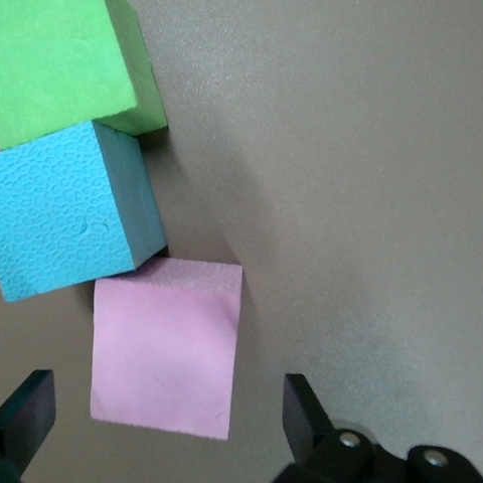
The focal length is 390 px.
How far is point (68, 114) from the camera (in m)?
0.147
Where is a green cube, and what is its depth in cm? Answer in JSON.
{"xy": [45, 64], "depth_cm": 14.5}
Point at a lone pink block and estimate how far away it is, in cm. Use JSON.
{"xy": [166, 347], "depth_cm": 15.7}
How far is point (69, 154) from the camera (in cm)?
14.9
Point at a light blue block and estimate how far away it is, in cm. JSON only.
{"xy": [60, 212], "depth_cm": 15.2}
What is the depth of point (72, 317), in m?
0.226
